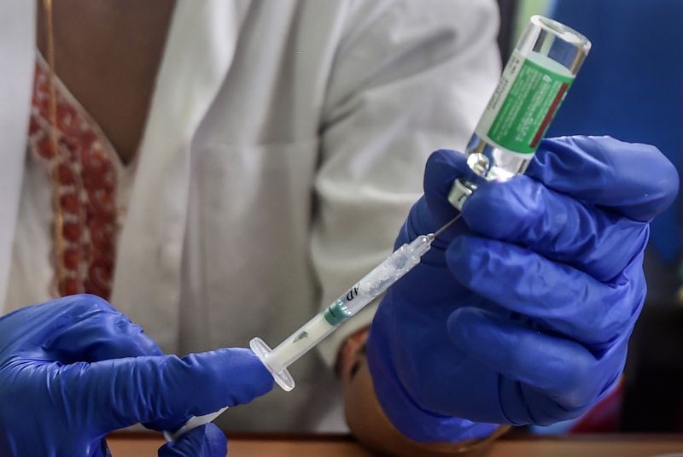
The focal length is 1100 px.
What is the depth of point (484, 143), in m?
0.354
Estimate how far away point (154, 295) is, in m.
0.511
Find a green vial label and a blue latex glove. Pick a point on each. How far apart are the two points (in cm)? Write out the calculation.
Green vial label: at (525, 102), depth ≈ 33.9 cm
Blue latex glove: at (518, 290), depth ≈ 35.6 cm
Difference in the image plane ≈ 5.9 cm
Depth difference = 35.6 − 33.9 = 1.7 cm
Total distance = √(difference in the image plane² + depth difference²) = √(5.9² + 1.7²) = 6.1 cm
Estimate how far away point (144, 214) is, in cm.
50.1
